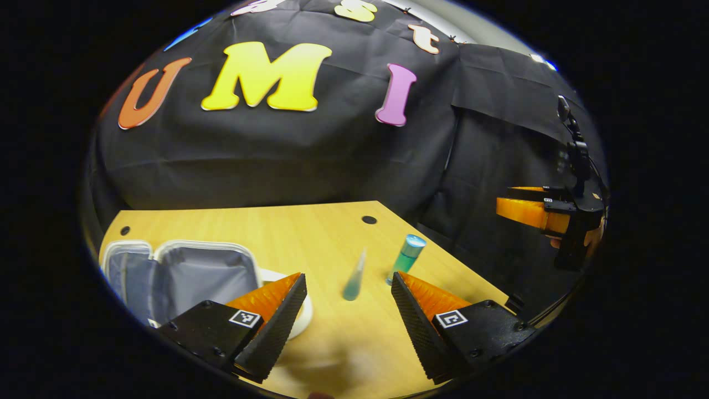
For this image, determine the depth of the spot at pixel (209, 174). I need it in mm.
I'd estimate 381mm.

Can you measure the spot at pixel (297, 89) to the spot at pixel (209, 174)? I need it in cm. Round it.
Close to 38cm.

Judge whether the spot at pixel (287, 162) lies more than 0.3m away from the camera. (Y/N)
Y

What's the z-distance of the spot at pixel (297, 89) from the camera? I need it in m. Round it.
0.39m.

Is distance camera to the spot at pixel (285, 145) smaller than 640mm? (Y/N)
Y

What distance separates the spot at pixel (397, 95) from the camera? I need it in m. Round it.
Roughly 0.51m.

